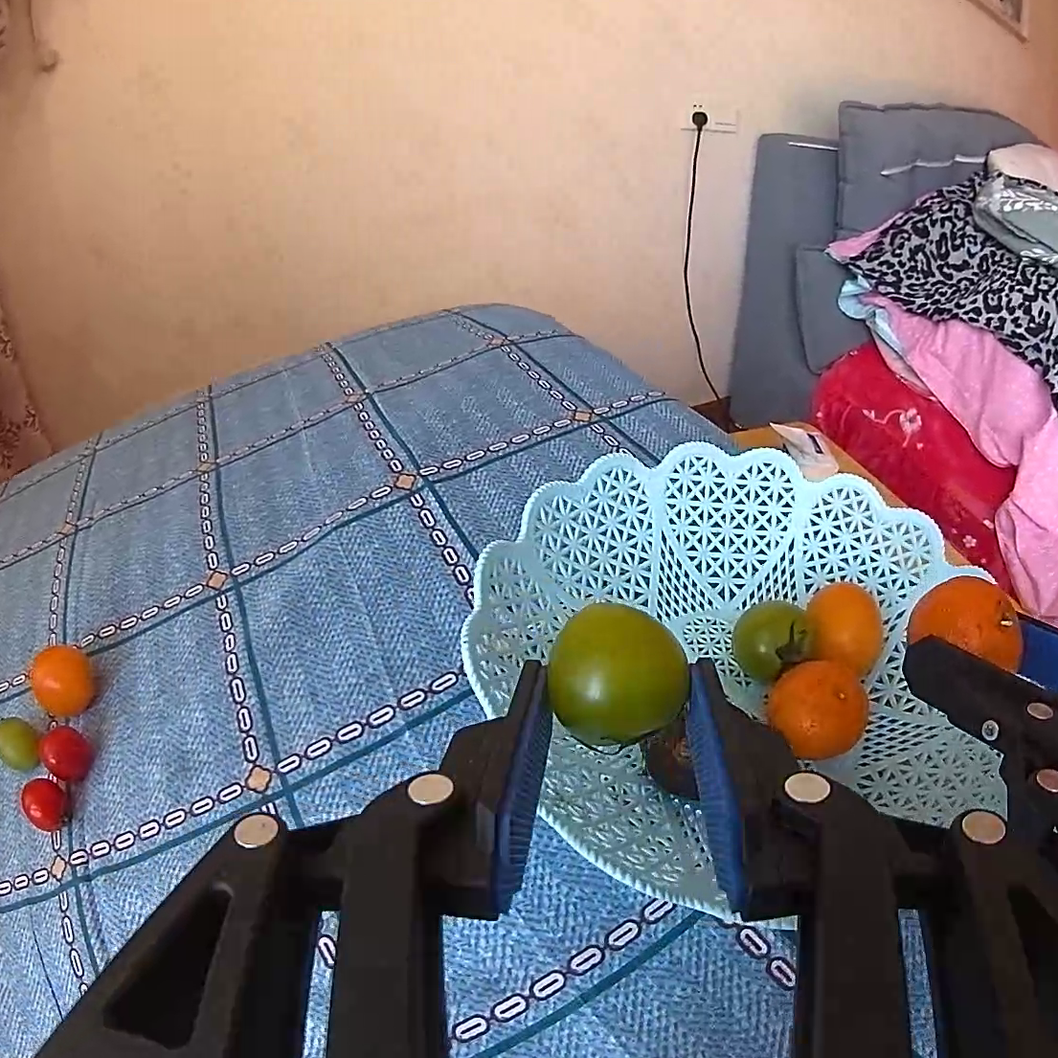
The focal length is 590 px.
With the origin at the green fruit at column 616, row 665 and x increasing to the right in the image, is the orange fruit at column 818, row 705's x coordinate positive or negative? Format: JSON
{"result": "positive"}

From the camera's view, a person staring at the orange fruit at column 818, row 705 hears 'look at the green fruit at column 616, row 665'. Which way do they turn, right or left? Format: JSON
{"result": "left"}

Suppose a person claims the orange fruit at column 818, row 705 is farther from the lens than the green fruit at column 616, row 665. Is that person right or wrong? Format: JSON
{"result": "right"}

